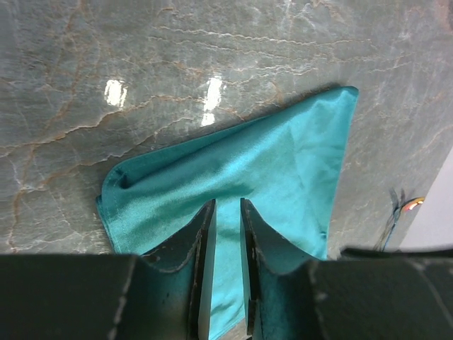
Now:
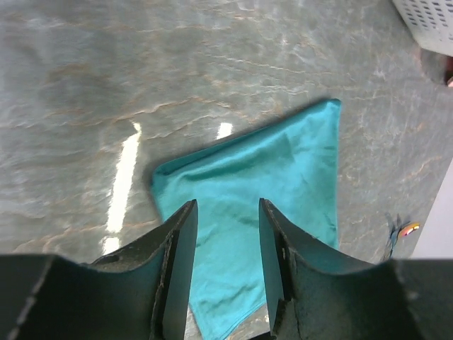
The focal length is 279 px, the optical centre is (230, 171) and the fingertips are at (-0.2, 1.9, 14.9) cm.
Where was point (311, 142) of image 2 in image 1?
[316, 137]
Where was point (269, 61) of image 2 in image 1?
[267, 31]
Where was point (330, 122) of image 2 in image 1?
[342, 115]
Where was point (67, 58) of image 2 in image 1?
out of view
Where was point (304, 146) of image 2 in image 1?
[307, 143]
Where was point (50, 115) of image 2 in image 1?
out of view
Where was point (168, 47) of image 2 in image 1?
[109, 23]
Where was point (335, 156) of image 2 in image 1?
[342, 152]
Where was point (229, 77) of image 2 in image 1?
[211, 60]
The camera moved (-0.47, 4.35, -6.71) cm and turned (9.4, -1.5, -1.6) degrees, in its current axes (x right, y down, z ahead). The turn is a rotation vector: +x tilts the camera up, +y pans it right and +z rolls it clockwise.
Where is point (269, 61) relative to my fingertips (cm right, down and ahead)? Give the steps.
Same point in image 1: (267, 31)
Lens distortion: small
Without the rotation = (267, 31) rotated by (-9.4, 1.5, 1.6) degrees = (275, 85)
Disparity in y = 85 - 61 = 24 px
Pixels from centre = 85 - 171 = -86 px
Depth = (focal length * move down - pixels from centre * move ahead) / disparity = (279 * 4.35 - (-86) * (-6.71)) / 24 = (1213.65 - 577.06) / 24 = 636.59 / 24 = 26.5 cm
Right of the camera = (x - centre x) * depth / focal length = (269 - 230) * 26.5 / 279 = 3.7 cm
Down from the camera = (y - centre y) * depth / focal length = (61 - 171) * 26.5 / 279 = -10.4 cm
From the fingertips = (right, down, depth) - fingertips = (3.7, -10.4, 26.5) - (-0.2, 1.9, 14.9) = (3.9, -12.3, 11.6) cm
Between the fingers? no
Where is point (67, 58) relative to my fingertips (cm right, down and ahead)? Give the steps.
Same point in image 1: out of view, so can't triangulate
Depth by eye ~ 17.1 cm
Right of the camera ~ -10.2 cm
Down from the camera ~ -7.0 cm
From the fingertips = (right, down, depth) - fingertips = (-10.2, -7.0, 17.1) - (-0.2, 1.9, 14.9) = (-10.0, -8.9, 2.2) cm
Between the fingers? no
